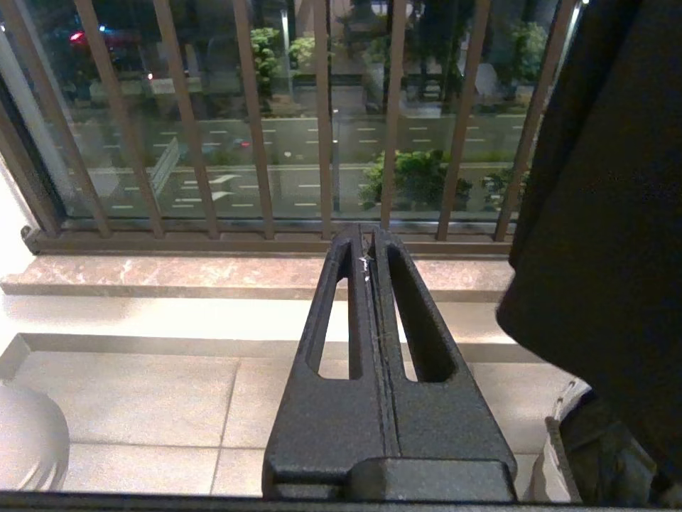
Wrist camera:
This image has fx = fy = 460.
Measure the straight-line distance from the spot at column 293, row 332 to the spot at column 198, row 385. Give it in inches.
10.5
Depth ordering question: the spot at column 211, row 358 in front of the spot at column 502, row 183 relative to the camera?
no
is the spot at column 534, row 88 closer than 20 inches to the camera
no
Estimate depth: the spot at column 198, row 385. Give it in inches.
44.2
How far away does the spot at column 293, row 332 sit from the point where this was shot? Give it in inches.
44.3
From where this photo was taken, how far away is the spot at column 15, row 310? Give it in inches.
43.8
